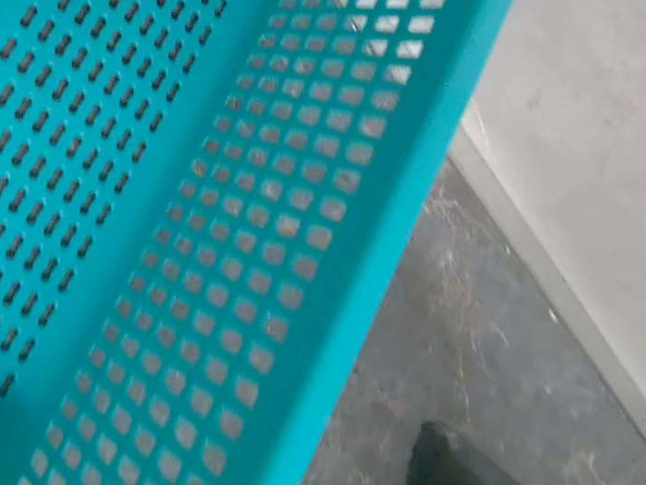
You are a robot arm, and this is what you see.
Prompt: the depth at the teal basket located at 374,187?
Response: 219mm

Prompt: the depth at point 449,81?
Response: 223mm

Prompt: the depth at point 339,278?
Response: 211mm

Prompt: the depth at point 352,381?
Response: 371mm

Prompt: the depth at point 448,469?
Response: 101mm

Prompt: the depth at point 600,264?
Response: 489mm

